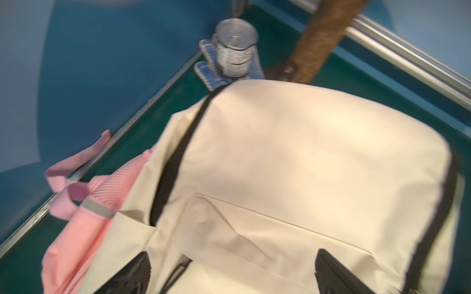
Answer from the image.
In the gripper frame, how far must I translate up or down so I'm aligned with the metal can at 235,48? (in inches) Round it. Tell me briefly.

Shift 4 in up.

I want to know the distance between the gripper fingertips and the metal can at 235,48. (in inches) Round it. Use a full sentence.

The gap between the jaw tips and the metal can at 235,48 is about 11 in.

